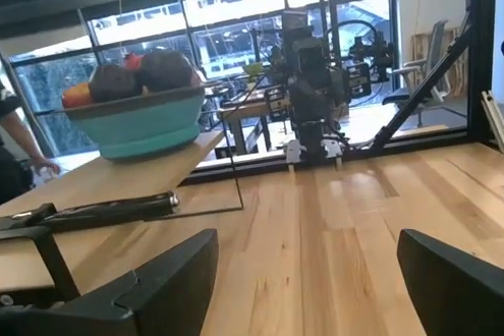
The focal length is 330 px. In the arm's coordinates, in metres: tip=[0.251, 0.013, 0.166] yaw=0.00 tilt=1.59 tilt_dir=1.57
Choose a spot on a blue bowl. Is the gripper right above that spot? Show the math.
Blue bowl: at (137, 126)
Going straight down, the gripper lands: below the picture
Error right in the picture ≈ -0.193 m
Error up in the picture ≈ 0.315 m
Picture right, in the arm's axes = (cos(yaw), sin(yaw)) = (cos(0.00), sin(0.00)) = (1.000, 0.000)
Picture up, in the arm's axes = (-sin(yaw), cos(yaw)) = (0.000, 1.000)
Move = error right × picture right + error up × picture up = -0.193 × (1.000, 0.000) + 0.315 × (0.000, 1.000) = (-0.193, 0.315) m
Goal = tip + move = (0.251, 0.013) + (-0.193, 0.315) = (0.058, 0.328) m
Distance to move = √((-0.193)² + 0.315²) = 0.369 m
Lined up (within 0.02 m)? 0.369 ≥ 0.02, so no
